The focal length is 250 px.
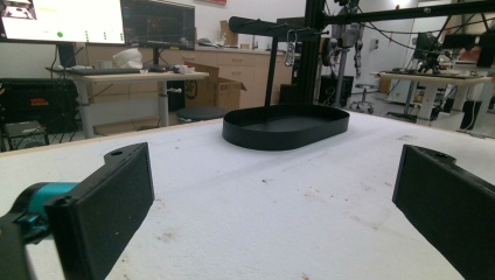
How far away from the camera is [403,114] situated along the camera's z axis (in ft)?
10.917

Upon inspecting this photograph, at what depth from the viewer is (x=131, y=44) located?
5.424 ft

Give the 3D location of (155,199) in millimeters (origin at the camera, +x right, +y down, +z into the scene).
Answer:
(-88, 58, 243)

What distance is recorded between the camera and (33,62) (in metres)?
2.250

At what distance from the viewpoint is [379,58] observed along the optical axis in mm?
4067

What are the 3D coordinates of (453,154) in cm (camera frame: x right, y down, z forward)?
(33.6, 2.4, 40.9)

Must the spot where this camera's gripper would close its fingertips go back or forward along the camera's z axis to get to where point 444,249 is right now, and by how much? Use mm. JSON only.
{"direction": "back", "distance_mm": 42}

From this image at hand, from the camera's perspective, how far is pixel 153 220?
0.213 m

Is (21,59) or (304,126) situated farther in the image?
(21,59)

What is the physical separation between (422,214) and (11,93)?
2716 millimetres

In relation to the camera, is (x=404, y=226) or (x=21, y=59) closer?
(x=404, y=226)

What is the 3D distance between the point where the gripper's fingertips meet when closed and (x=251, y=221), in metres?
0.123

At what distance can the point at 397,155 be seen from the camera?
1.285 feet

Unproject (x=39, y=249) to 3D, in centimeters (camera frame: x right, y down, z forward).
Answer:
(-14.6, 7.7, 17.6)

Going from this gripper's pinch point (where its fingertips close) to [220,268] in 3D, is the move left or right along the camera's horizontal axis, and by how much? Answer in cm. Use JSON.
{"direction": "left", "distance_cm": 2.8}

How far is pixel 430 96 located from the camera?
1824mm

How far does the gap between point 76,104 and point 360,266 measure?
94.90 inches

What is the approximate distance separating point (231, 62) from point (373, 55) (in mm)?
2581

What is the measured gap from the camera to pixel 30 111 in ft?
6.673

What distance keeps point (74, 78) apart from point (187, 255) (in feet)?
4.928

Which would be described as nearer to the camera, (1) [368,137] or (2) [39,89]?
(1) [368,137]

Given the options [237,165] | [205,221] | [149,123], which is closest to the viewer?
[205,221]

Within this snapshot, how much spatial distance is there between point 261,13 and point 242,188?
3364 mm

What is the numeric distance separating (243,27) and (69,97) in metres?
2.161

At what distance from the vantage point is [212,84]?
7.275 ft

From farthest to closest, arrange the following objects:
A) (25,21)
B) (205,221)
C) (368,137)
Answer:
(25,21), (368,137), (205,221)

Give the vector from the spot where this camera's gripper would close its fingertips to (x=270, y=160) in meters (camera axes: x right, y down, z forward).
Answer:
(0.022, 0.021, 0.236)
